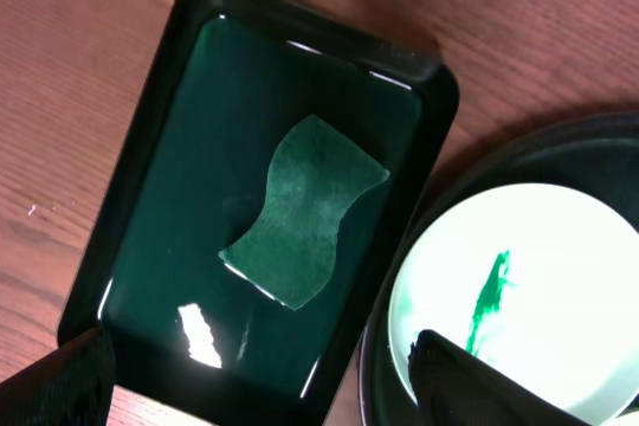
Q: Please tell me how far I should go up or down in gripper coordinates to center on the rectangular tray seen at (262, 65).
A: Up by 1.8 inches
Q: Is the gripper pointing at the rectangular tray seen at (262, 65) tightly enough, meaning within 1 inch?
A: No
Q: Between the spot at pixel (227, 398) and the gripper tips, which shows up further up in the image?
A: The gripper tips
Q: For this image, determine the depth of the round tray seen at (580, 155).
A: ~10.7 inches
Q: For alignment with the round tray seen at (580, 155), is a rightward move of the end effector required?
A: Yes
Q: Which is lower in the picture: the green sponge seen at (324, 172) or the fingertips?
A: The fingertips
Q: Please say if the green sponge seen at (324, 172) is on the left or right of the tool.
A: Right
